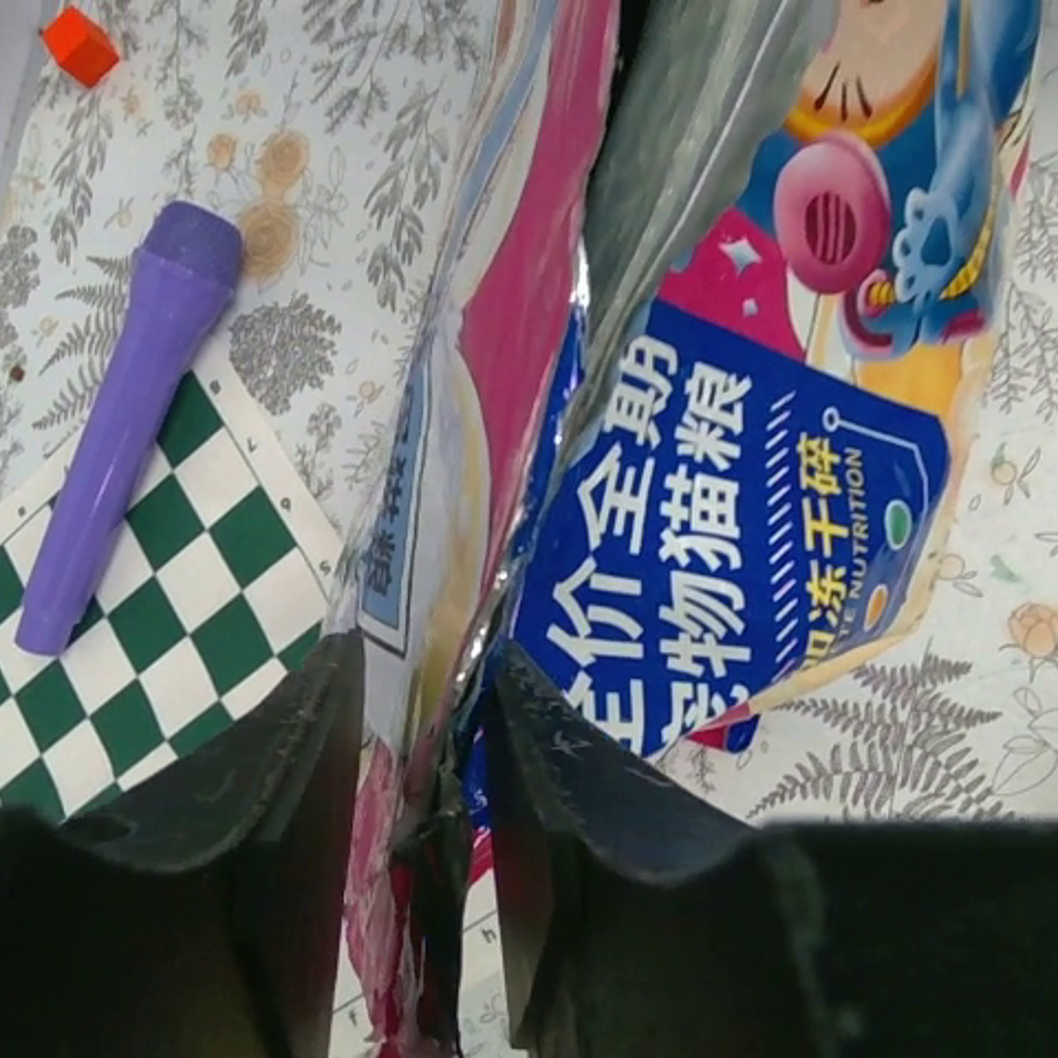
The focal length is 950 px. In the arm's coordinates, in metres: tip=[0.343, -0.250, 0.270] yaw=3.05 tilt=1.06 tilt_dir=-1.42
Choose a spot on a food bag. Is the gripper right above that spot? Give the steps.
Food bag: at (752, 508)
Spot straight below the gripper: (418, 658)
Offset right in the image: about 0.047 m
Offset up in the image: about 0.031 m
Image right, in the arm's axes = (cos(yaw), sin(yaw)) = (cos(3.05), sin(3.05)) = (-0.996, 0.091)
Image up, in the arm's axes = (-sin(yaw), cos(yaw)) = (-0.091, -0.996)
Move = offset right * image right + offset up * image up = 0.047 * (-0.996, 0.091) + 0.031 * (-0.091, -0.996) = (-0.050, -0.027) m
New position = tip + move = (0.343, -0.250) + (-0.050, -0.027) = (0.293, -0.277) m
Distance to move = sqrt((-0.050)^2 + (-0.027)^2) = 0.057 m
Lined up (within 0.02 m)? 0.057 >= 0.02, so no
